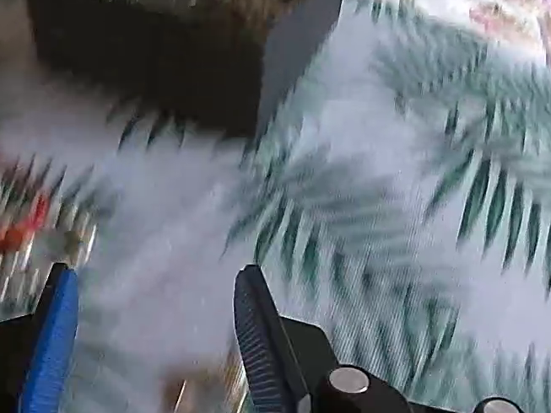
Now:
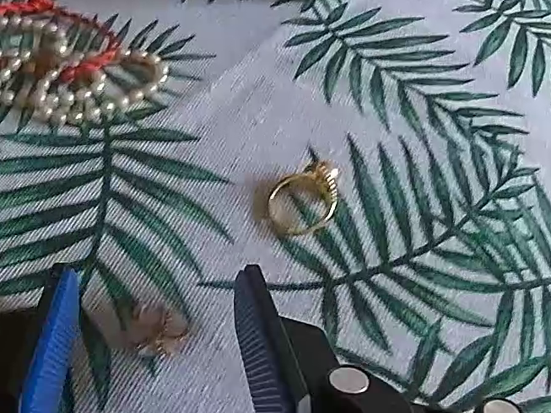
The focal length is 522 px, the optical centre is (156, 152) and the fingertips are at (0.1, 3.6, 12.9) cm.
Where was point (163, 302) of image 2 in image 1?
out of view
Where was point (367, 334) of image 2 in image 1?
out of view
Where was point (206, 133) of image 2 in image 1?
[127, 311]
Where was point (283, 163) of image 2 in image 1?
[199, 348]
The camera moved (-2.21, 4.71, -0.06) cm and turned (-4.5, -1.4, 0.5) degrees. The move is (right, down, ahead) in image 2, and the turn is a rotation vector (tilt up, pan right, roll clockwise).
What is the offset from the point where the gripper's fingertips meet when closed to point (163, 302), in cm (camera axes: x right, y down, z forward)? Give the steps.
In image 1: out of view, so can't triangulate
Depth ≈ 13.5 cm
Right of the camera = (x − centre x) × depth / focal length = (163 − 156) × 13.5 / 522 = 0.2 cm
Down from the camera = (y − centre y) × depth / focal length = (302 − 152) × 13.5 / 522 = 3.9 cm
From the fingertips = (right, down, depth) − fingertips = (0.2, 3.9, 13.5) − (0.1, 3.6, 12.9) = (0.1, 0.3, 0.6) cm
Between the fingers? yes
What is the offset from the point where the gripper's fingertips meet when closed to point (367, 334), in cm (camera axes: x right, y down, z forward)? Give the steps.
In image 1: out of view, so can't triangulate
Depth ≈ 12.4 cm
Right of the camera ≈ 5.6 cm
Down from the camera ≈ 4.8 cm
From the fingertips = (right, down, depth) − fingertips = (5.6, 4.8, 12.4) − (0.1, 3.6, 12.9) = (5.5, 1.2, -0.5) cm
Between the fingers? no
